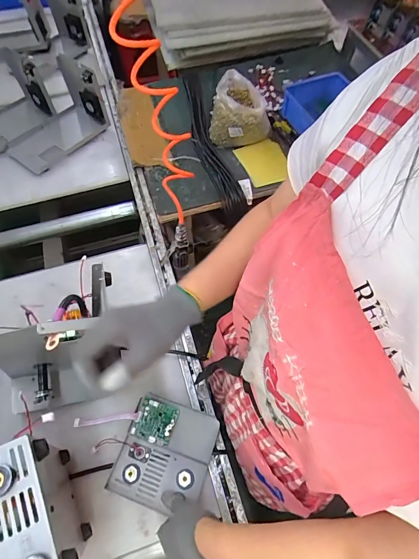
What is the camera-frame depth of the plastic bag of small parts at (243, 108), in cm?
97.9
